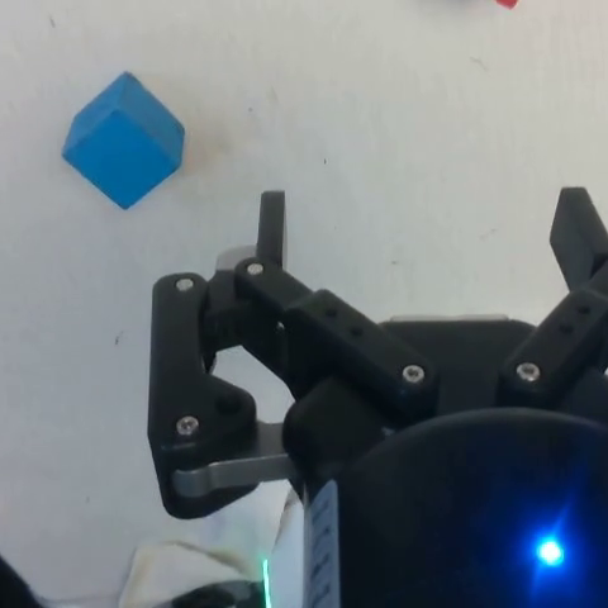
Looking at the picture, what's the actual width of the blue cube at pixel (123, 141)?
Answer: It measures about 6.6cm.
